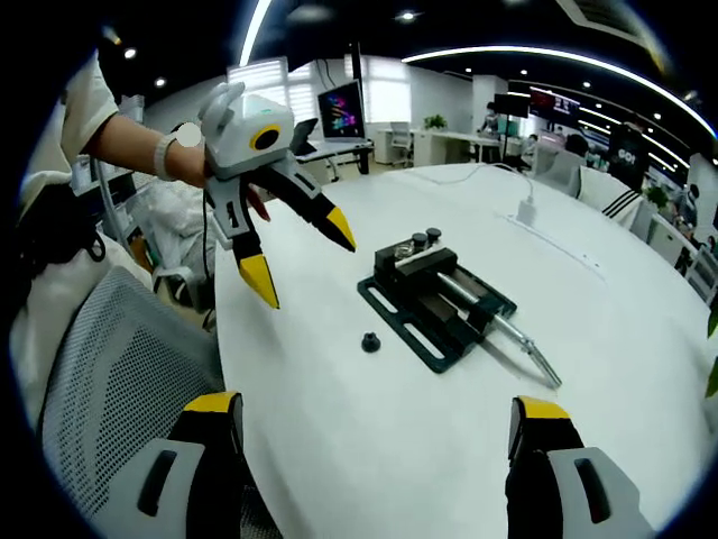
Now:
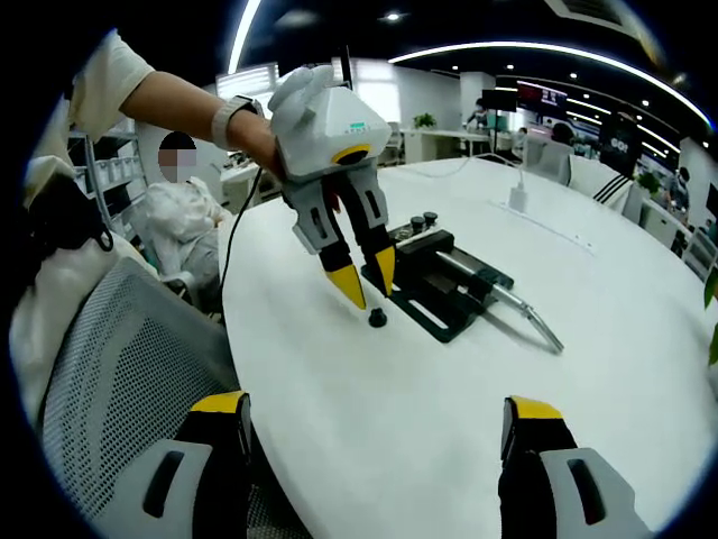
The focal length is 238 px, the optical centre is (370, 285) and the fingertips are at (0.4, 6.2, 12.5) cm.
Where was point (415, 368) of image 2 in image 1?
[407, 399]
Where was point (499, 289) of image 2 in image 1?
[501, 319]
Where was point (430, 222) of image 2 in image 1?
[433, 240]
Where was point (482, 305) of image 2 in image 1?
[482, 335]
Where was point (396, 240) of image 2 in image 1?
[395, 258]
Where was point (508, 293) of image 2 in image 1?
[510, 325]
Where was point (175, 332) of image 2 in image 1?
[166, 343]
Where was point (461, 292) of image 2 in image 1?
[461, 318]
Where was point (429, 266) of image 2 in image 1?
[429, 288]
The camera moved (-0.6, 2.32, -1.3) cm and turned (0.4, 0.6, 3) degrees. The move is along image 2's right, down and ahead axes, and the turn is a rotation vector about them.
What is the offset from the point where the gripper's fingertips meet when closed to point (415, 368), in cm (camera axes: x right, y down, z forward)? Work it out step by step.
Match in image 1: (407, 399)
Lens distortion: too large to triangulate
Depth ≈ 19.3 cm
Right of the camera ≈ 3.9 cm
Down from the camera ≈ 7.1 cm
Offset = (right, down, depth) - fingertips = (3.9, 7.1, 19.3) - (0.4, 6.2, 12.5) = (3.5, 0.9, 6.8) cm
Between the fingers? no
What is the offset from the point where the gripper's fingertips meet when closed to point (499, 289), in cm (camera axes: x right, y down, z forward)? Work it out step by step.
Match in image 1: (501, 319)
Lens distortion: too large to triangulate
Depth ≈ 20.6 cm
Right of the camera ≈ 12.5 cm
Down from the camera ≈ 0.4 cm
Offset = (right, down, depth) - fingertips = (12.5, 0.4, 20.6) - (0.4, 6.2, 12.5) = (12.1, -5.8, 8.1) cm
Between the fingers? no
